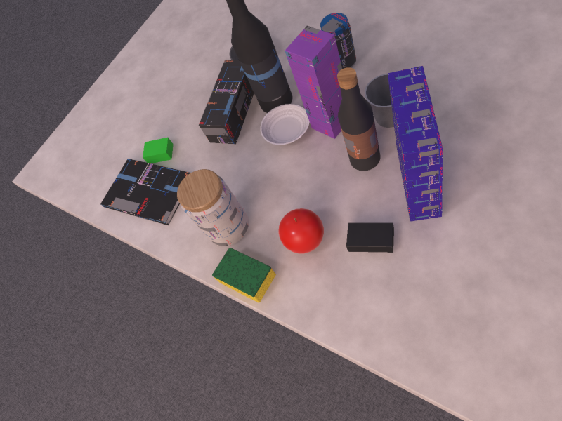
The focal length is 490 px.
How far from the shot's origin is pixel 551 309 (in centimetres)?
74.7

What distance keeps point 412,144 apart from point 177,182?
0.536 m

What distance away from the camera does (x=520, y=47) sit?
999mm

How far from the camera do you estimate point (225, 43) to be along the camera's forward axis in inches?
49.32

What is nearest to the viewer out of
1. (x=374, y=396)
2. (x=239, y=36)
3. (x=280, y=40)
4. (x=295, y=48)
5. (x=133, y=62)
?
(x=295, y=48)

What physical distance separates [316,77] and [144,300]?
1.458 meters

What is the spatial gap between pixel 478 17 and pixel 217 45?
2.022 feet

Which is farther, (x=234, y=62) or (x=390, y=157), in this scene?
(x=234, y=62)

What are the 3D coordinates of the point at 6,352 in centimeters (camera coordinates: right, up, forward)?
(-116.1, -60.2, 209.3)

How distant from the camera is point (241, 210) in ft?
3.041

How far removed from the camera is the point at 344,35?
3.319 feet

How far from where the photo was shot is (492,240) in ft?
2.700

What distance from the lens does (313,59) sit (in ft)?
2.730

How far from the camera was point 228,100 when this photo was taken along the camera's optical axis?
1.058 m

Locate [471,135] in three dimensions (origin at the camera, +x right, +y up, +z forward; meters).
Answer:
(0.358, 0.142, 0.931)

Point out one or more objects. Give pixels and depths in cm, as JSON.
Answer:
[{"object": "bowl", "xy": [284, 124], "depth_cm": 106.3}, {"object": "box", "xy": [370, 237], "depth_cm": 85.9}, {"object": "book", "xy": [145, 191], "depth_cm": 106.5}, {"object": "sponge", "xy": [244, 274], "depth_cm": 87.4}]

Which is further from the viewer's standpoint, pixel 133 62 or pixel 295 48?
pixel 133 62

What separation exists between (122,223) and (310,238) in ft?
1.446
